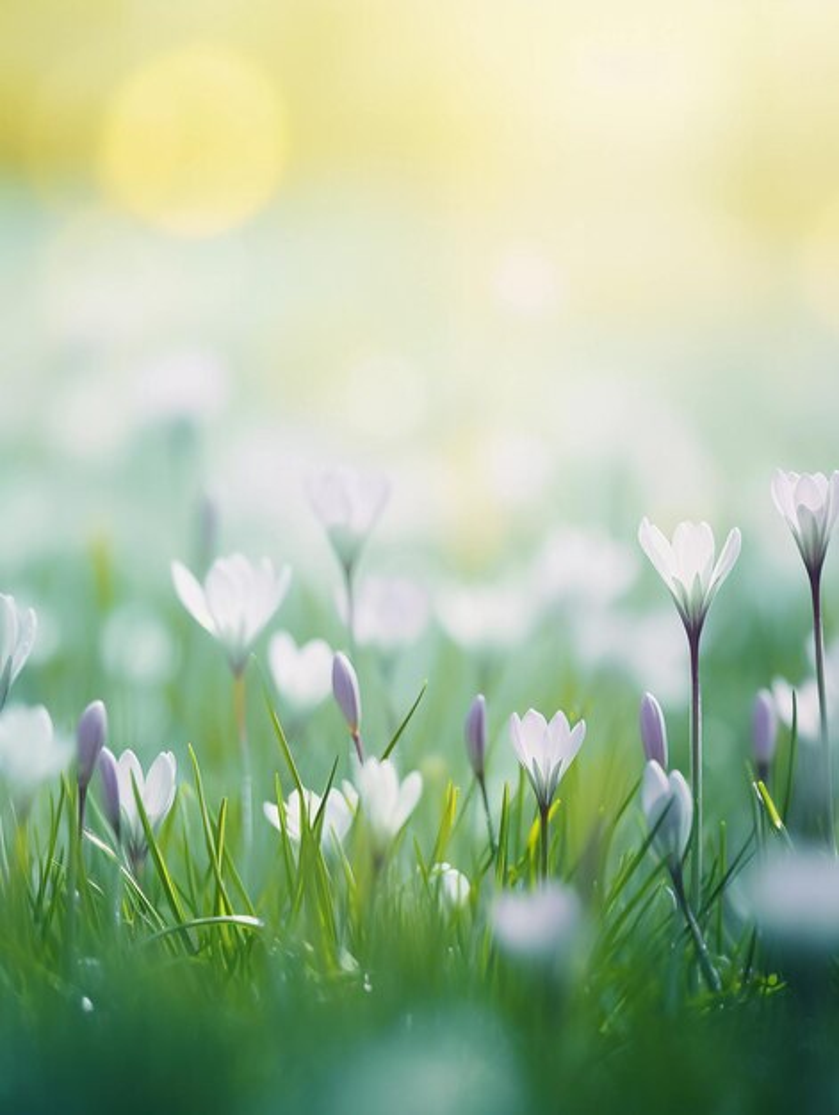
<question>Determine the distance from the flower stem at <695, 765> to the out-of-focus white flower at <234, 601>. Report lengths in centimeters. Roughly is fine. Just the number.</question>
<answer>19</answer>
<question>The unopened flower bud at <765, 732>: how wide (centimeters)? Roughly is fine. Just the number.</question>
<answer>1</answer>
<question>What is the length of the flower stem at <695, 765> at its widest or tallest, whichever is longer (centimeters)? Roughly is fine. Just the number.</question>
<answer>9</answer>
